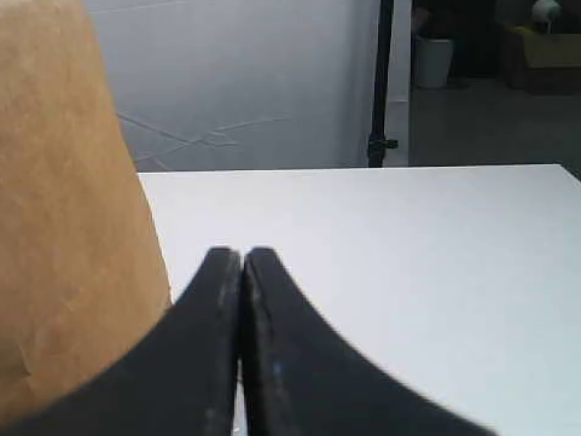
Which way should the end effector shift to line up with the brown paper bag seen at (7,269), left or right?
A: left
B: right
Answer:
A
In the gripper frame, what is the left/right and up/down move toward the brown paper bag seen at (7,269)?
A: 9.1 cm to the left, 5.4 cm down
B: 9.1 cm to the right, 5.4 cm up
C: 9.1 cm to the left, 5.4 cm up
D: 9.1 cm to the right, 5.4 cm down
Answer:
A
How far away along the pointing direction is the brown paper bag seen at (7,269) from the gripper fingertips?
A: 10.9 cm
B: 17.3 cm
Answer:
A
